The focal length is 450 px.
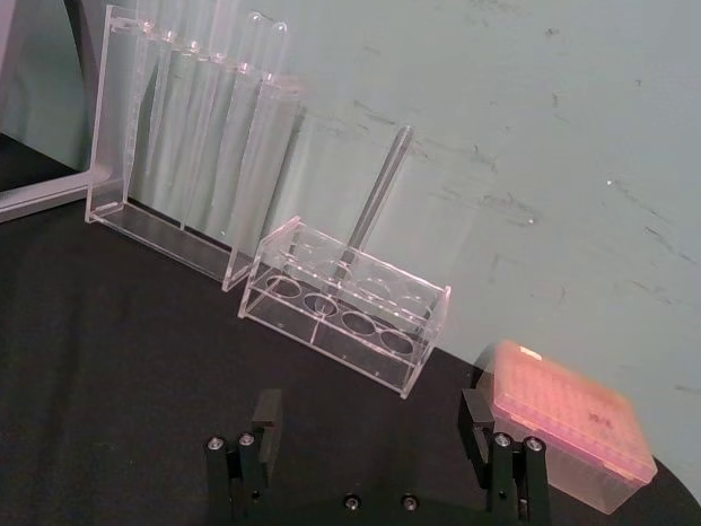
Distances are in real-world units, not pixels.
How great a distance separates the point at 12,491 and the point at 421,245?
0.323 m

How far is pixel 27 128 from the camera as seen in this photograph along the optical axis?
19.43 inches

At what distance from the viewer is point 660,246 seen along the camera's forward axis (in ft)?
1.144

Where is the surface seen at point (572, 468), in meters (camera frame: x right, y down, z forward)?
(0.161, 0.150, 0.320)

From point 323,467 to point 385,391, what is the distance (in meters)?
0.095

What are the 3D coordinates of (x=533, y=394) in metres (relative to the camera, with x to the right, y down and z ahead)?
(0.139, 0.100, 0.337)

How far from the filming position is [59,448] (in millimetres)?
229

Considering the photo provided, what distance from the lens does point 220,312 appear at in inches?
14.42

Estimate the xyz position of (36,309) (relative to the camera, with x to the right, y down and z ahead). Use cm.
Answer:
(-21.4, 3.2, 30.0)

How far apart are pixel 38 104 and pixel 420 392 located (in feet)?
1.635

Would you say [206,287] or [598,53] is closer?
[598,53]

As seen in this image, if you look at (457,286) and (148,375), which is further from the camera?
(457,286)

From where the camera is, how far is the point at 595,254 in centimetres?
36.5

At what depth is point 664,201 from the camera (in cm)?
33.6

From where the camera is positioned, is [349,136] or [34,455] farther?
[349,136]

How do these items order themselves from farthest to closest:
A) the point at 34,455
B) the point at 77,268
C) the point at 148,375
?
the point at 77,268, the point at 148,375, the point at 34,455

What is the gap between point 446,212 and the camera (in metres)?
0.388

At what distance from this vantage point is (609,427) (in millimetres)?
331

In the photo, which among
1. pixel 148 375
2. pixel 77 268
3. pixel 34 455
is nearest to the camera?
pixel 34 455

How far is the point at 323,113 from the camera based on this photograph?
0.389m

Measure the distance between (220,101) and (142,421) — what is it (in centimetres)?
28.9

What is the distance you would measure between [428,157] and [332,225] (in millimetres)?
110

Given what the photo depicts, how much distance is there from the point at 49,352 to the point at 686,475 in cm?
53.8
